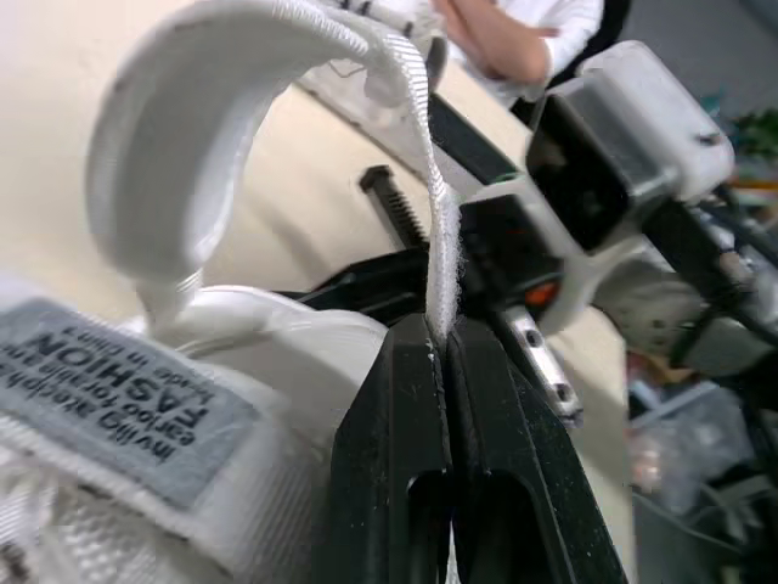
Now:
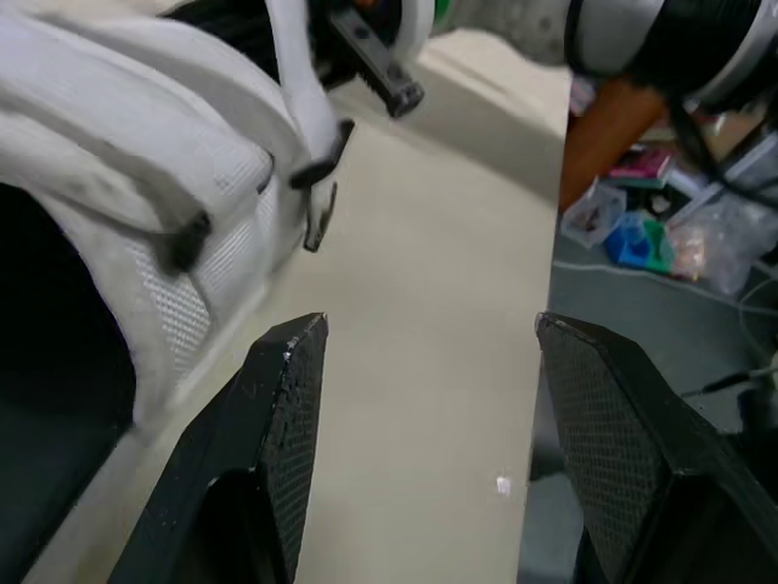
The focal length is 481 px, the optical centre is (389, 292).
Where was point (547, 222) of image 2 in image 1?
[621, 517]
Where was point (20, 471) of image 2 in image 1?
out of view
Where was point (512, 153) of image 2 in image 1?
[586, 426]
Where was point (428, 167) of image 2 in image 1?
hidden
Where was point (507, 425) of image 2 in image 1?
out of view
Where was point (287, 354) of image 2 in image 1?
on the gripper
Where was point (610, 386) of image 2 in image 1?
on the gripper
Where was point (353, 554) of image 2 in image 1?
out of view
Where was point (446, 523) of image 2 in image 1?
out of view
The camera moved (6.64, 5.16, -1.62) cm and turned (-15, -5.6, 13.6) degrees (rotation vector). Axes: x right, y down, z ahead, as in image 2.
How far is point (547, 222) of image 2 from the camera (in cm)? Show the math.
Same point in image 1: (621, 517)
Lens distortion: small
Corrected for the turn = (621, 517) rotated by (15, 5.6, -13.6) degrees = (695, 323)
Shift in x = 695 − 547 = 148 px
Pixels from centre = 695 − 389 = 306 px
Depth = (focal length × move right − pixels from centre × move ahead) / shift = (481 × 6.64 − 306 × (-1.62)) / 148 = (3193.84 − (-495.72)) / 148 = 3689.56 / 148 = 24.9 cm
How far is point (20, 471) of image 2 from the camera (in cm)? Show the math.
Same point in image 1: out of view, so can't triangulate
Depth ≈ 9.4 cm
